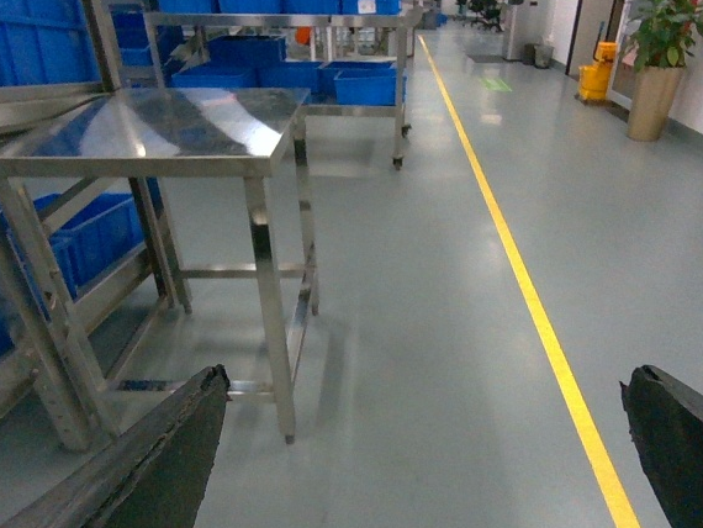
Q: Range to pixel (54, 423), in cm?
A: Approximately 123.5 cm.
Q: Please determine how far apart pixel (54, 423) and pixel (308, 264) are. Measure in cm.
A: My estimate is 82.5 cm.
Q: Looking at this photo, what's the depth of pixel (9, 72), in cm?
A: It's roughly 116.4 cm from the lens.
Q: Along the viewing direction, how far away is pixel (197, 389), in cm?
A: The camera is 9.0 cm from pixel (197, 389).
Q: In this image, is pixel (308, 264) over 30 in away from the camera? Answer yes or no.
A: yes
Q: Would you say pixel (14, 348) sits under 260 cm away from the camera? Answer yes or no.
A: yes
